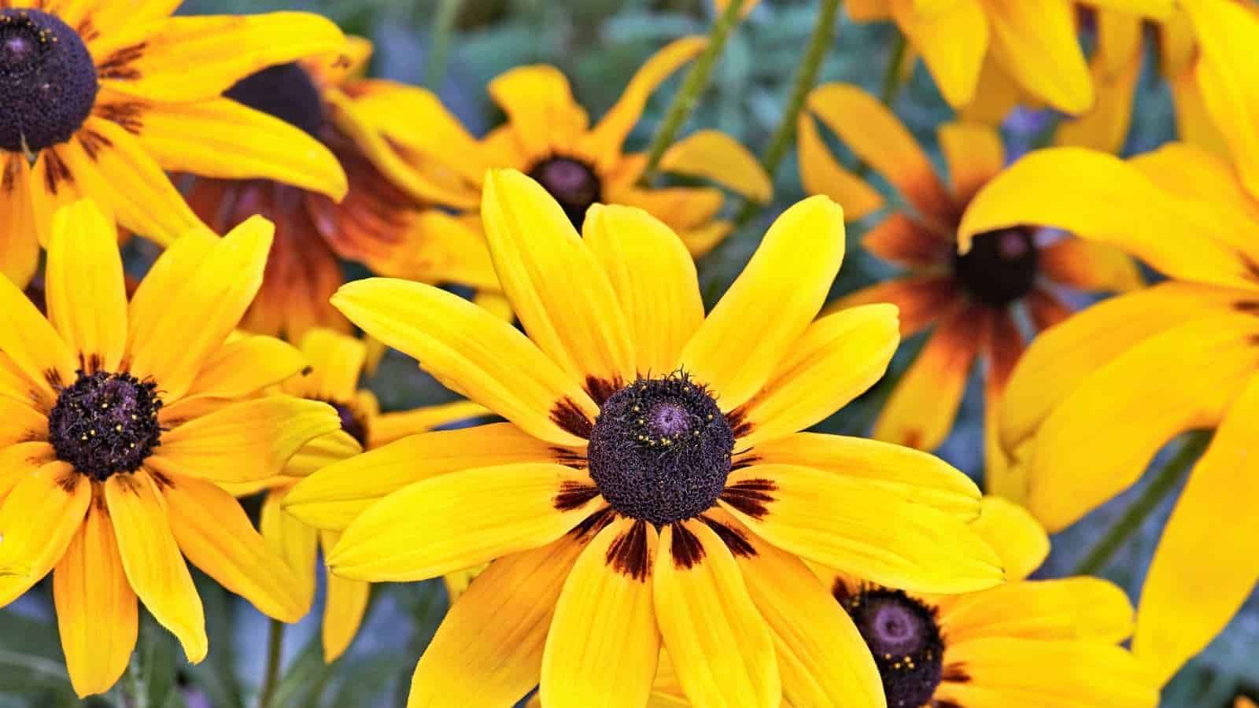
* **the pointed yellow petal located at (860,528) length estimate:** 0.035 m
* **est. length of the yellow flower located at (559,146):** 0.076 m
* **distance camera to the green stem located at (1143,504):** 0.379 m
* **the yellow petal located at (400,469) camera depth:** 0.276 m
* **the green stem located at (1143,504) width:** 0.003 m
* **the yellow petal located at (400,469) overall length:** 0.037 m
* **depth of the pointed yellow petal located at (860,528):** 0.274 m
